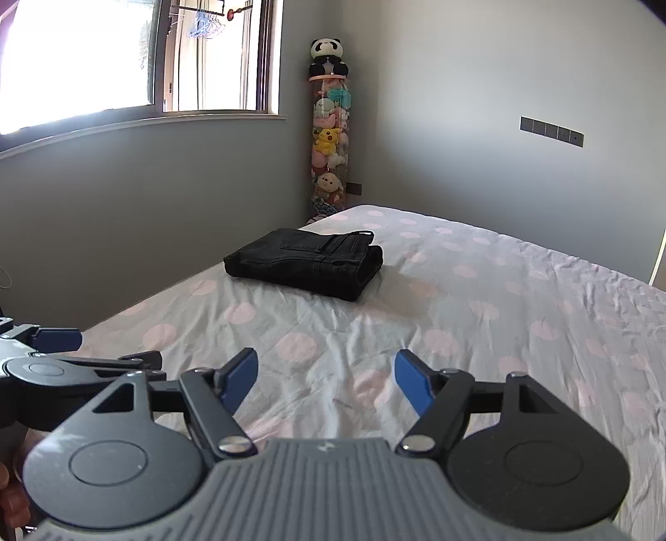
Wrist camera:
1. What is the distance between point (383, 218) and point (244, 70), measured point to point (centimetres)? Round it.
138 centimetres
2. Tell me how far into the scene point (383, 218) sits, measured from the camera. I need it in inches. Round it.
48 inches
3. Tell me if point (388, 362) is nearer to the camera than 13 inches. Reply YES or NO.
NO
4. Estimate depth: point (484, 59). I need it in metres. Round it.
1.39 metres
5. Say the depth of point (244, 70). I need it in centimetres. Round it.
160 centimetres
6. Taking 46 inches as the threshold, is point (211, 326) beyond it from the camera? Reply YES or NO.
NO
